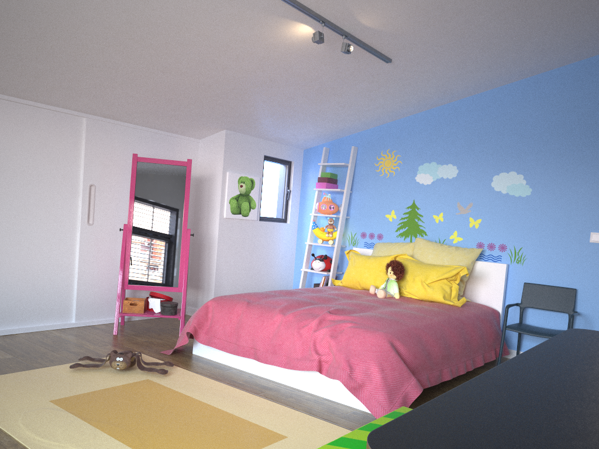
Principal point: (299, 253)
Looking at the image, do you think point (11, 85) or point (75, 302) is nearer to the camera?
point (11, 85)

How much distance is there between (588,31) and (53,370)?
13.8 ft

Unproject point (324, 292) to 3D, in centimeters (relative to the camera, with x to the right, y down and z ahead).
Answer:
(20, 33, 426)

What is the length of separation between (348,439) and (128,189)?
3.71 meters

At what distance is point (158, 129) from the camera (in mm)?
4739

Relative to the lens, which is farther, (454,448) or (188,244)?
(188,244)

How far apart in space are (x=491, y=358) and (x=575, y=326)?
777 mm

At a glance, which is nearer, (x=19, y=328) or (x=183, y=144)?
(x=19, y=328)

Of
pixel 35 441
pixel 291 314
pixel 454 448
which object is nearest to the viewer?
pixel 454 448

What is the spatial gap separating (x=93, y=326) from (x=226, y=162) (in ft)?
6.27

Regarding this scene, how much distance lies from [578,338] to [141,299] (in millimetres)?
3636

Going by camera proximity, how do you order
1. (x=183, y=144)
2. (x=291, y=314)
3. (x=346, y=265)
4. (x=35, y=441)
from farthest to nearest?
(x=346, y=265)
(x=183, y=144)
(x=291, y=314)
(x=35, y=441)

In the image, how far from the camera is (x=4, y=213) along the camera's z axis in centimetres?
383

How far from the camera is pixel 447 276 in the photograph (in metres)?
4.14

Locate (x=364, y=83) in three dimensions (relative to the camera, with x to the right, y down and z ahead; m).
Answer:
(0.52, -1.36, 4.15)

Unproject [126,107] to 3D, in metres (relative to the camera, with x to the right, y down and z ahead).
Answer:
(-1.39, -1.17, 4.15)

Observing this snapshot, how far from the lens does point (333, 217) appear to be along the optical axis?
18.2 feet

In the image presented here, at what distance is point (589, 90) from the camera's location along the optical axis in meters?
4.09

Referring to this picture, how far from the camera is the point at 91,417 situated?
2.48m

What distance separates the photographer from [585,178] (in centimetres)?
411

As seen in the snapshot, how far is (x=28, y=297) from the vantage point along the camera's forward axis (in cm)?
402

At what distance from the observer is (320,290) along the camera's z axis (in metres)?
4.32

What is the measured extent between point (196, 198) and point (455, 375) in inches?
119
